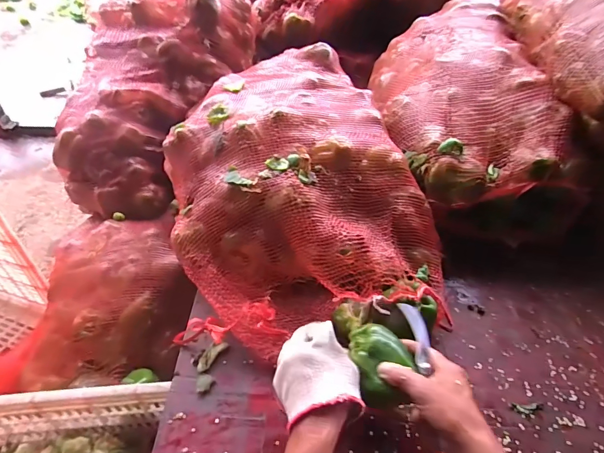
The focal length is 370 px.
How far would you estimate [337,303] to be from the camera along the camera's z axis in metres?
0.597

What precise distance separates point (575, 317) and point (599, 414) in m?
0.176

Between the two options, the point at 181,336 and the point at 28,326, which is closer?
the point at 181,336

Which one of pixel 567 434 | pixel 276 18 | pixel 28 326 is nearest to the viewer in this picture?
pixel 567 434

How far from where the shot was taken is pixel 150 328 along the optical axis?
74.4cm

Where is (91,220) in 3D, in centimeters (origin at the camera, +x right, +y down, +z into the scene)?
(-51.4, -1.5, 90.2)

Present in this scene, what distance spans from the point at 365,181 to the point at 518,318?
354mm

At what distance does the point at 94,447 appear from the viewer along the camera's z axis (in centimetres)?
65.3

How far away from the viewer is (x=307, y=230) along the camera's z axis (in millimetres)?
570

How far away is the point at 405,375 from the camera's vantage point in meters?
0.437

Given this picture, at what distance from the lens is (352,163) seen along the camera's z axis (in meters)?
0.643

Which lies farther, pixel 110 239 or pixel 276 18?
pixel 276 18

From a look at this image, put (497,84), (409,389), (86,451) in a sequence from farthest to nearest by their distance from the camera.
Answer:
(497,84), (86,451), (409,389)

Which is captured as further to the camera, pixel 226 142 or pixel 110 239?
pixel 110 239

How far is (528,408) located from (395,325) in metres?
0.215

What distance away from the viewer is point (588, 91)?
2.143 ft

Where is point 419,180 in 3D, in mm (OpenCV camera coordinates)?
(225, -89, 709)

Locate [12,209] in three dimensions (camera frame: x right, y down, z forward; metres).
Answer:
(-1.032, -0.060, 1.317)

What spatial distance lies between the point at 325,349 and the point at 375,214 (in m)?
0.283

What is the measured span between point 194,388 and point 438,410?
0.346 meters

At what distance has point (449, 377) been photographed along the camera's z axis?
43.6 cm

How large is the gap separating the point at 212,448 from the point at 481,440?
0.334 meters

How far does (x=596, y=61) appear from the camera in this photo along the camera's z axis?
0.649 meters
